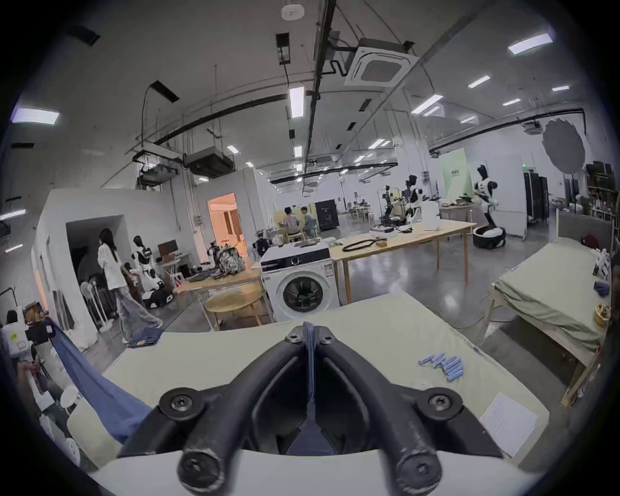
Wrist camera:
### Estimate the real-world distance between point (243, 169) and point (175, 320).
A: 17.15m
B: 5.24m
C: 9.48m
B: 5.24m

### Which one is less deep in the scene, point (175, 320) or point (399, 115)?
A: point (175, 320)
B: point (399, 115)
A: point (175, 320)

### How far off is point (159, 230) from point (160, 271)?
A: 0.73m
B: 1.58m
C: 1.07m
D: 0.49m
B: 1.58m

### Work out how far point (399, 115) is from point (184, 185).
A: 7.85m
B: 1.91m
C: 3.87m
A: 7.85m

### Which of point (160, 271) or point (337, 88) is the shorter distance from the camera?
A: point (160, 271)
B: point (337, 88)
A: point (160, 271)

